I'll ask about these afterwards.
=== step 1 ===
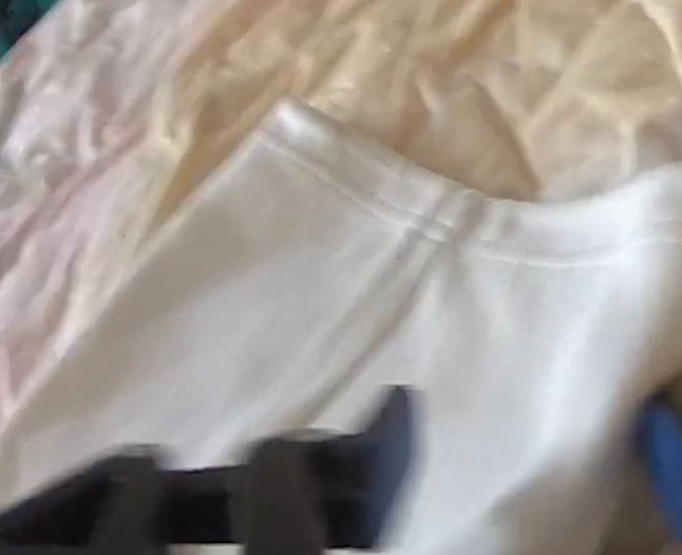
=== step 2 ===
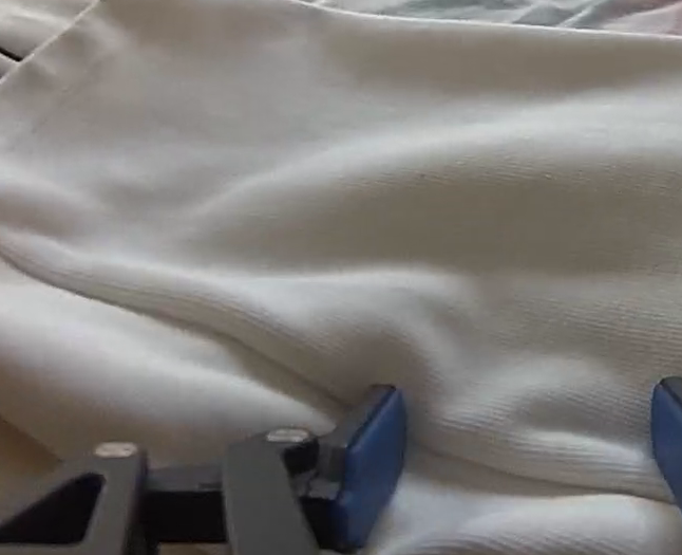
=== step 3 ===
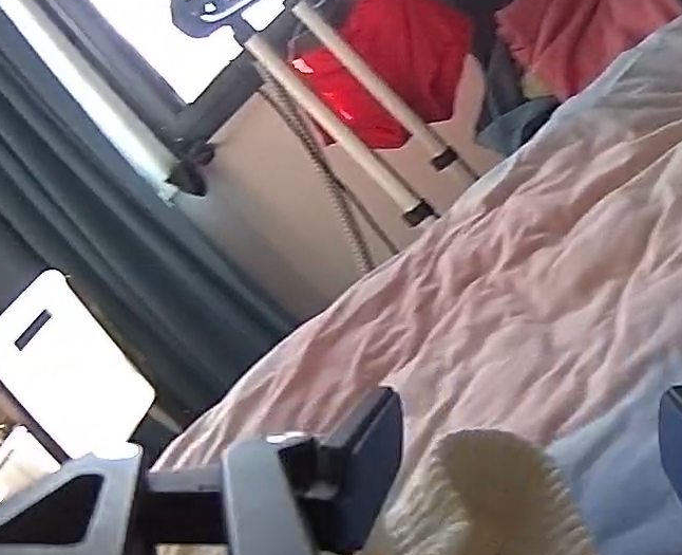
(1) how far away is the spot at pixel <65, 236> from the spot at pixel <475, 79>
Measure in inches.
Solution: 45.1
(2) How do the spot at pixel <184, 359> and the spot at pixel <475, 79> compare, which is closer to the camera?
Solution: spot at pixel <475, 79>
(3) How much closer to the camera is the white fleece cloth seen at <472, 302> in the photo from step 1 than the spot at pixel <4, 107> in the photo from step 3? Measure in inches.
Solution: 67.2
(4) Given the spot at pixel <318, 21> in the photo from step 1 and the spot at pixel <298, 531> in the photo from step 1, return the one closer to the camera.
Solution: spot at pixel <298, 531> in the photo from step 1
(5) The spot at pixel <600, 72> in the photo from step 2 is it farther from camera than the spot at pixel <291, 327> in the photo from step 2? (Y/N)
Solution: Y.
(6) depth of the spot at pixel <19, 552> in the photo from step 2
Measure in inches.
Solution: 2.8
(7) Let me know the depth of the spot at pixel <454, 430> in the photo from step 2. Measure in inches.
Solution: 5.1
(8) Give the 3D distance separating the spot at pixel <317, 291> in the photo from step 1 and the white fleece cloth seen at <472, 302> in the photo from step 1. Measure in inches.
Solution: 2.2
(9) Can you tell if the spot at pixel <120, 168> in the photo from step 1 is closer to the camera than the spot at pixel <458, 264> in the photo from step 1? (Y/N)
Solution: N.
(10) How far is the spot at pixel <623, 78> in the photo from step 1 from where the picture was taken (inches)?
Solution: 9.6
